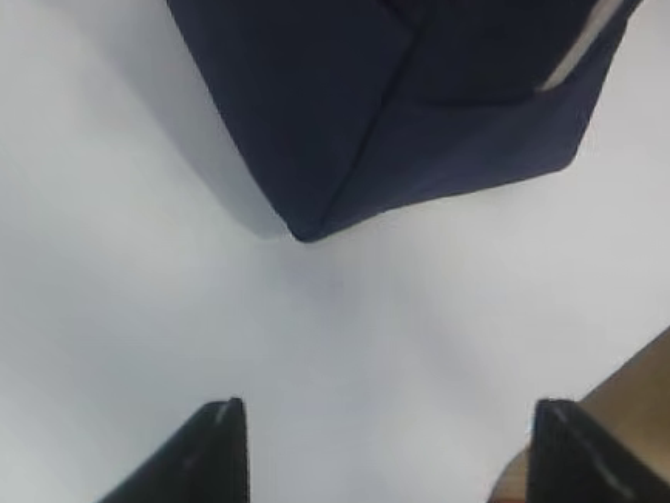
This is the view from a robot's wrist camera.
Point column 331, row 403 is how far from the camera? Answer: 313 millimeters
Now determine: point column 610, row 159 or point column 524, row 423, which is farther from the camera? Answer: point column 610, row 159
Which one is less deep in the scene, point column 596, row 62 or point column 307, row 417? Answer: point column 596, row 62
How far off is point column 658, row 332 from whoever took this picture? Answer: 361 millimeters
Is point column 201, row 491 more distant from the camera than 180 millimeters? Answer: no
